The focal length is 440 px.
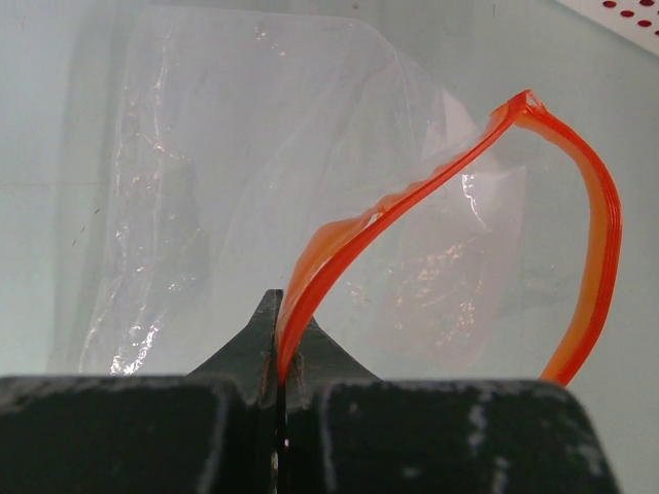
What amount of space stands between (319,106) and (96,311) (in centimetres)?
20.6

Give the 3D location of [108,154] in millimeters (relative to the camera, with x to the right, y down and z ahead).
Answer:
(-151, -63, 288)

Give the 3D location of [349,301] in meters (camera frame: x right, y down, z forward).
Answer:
(0.013, 0.038, 0.316)

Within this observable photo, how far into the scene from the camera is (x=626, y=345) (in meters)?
0.36

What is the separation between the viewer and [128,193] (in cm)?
29.0

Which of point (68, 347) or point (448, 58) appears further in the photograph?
point (448, 58)

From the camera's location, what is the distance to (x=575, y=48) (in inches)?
13.86

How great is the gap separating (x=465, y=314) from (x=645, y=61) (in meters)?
0.24

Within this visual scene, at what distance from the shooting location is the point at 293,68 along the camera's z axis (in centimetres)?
29.8

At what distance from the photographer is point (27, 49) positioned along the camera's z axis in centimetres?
27.7

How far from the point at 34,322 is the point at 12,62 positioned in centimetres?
17.5

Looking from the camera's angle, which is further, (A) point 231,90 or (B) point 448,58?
(B) point 448,58

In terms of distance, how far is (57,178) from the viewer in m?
0.28

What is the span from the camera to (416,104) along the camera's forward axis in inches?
12.50

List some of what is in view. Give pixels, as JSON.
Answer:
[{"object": "zipper", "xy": [467, 154]}, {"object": "clear zip-top bag", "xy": [191, 185]}]

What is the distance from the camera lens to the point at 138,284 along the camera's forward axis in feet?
0.95

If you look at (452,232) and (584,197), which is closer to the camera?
(452,232)

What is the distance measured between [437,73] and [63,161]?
271mm
